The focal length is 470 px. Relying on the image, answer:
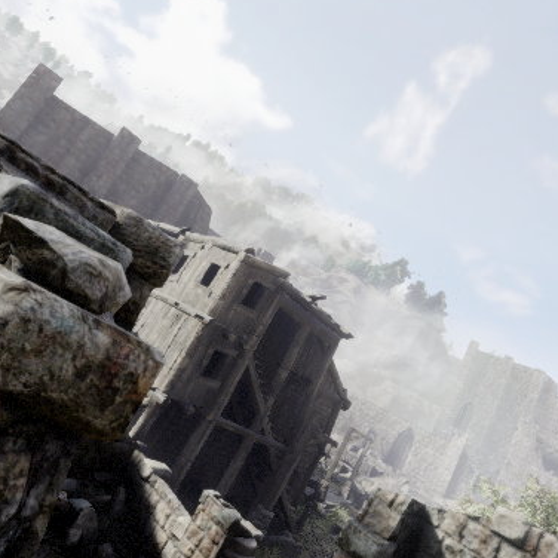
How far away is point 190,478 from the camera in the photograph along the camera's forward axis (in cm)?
2050

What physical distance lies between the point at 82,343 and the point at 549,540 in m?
9.11

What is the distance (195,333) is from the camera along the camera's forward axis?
17.1 metres

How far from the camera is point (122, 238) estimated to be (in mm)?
4422

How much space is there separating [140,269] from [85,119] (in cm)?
2768

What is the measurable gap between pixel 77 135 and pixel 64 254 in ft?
96.4

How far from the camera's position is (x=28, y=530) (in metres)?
2.20

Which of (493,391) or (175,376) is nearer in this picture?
(175,376)

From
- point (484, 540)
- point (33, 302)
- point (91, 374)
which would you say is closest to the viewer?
point (33, 302)

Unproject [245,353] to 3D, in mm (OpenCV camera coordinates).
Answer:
(-1099, 2761, 18379)

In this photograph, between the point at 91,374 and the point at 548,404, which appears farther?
the point at 548,404

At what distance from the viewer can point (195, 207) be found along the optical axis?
32552 millimetres

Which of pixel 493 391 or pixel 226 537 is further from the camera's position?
pixel 493 391

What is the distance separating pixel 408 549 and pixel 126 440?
9.47 m

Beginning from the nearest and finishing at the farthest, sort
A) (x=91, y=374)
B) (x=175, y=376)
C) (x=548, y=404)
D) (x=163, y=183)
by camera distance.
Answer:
(x=91, y=374) < (x=175, y=376) < (x=163, y=183) < (x=548, y=404)

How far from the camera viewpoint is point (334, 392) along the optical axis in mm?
25949

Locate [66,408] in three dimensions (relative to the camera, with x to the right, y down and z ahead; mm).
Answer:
(-865, 535, 2185)

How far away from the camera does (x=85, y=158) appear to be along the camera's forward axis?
1146 inches

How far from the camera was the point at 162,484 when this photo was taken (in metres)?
14.7

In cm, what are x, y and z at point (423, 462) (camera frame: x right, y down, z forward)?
(1378, 1711, 4395)

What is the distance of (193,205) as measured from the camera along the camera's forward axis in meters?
32.5

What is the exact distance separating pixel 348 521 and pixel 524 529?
3.18m

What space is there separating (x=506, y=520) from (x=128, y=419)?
8.64 m
